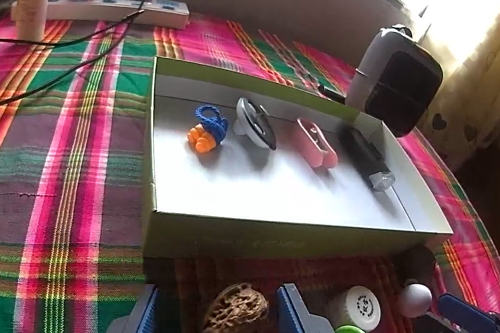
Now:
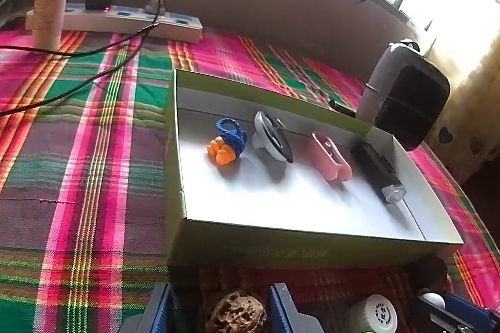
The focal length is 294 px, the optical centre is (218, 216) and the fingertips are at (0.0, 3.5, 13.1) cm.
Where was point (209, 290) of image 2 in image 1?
[185, 282]
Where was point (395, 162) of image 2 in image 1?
[384, 149]
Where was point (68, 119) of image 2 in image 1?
[49, 111]
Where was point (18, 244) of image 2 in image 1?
out of view
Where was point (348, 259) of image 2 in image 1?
[333, 250]
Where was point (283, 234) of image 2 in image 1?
[263, 225]
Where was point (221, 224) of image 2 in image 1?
[194, 216]
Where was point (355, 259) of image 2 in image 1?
[340, 250]
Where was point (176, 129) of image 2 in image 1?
[151, 118]
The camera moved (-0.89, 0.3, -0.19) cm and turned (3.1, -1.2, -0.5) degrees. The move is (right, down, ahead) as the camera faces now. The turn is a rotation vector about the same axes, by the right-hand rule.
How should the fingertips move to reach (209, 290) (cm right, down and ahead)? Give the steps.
In image 1: (185, 282)
Lens distortion: small
Corrected for the turn = (185, 282) rotated by (-3.1, 1.2, 0.5) degrees = (190, 298)
Disparity in x = 190 - 209 = -19 px
Pixels from centre = 190 - 218 = -28 px
Depth = (focal length * move right - pixels from centre * move ahead) / disparity = (294 * (-0.89) - (-28) * (-0.19)) / (-19) = (-261.66 - 5.32) / (-19) = -266.98 / (-19) = 14.1 cm
Right of the camera = (x - centre x) * depth / focal length = (209 - 218) * 14.1 / 294 = -0.4 cm
Down from the camera = (y - centre y) * depth / focal length = (290 - 216) * 14.1 / 294 = 3.5 cm
Offset = (right, down, depth) - fingertips = (-0.4, 3.5, 14.1) - (0.0, 3.5, 13.1) = (-0.4, 0.0, 1.0) cm
Between the fingers? maybe
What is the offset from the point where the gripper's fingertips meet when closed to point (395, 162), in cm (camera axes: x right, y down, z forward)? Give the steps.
In image 1: (384, 149)
Lens distortion: too large to triangulate
Depth by eye ~ 27.0 cm
Right of the camera ~ 18.9 cm
Down from the camera ~ -5.8 cm
Offset = (right, down, depth) - fingertips = (18.9, -5.8, 27.0) - (0.0, 3.5, 13.1) = (18.9, -9.3, 13.9) cm
Between the fingers? no
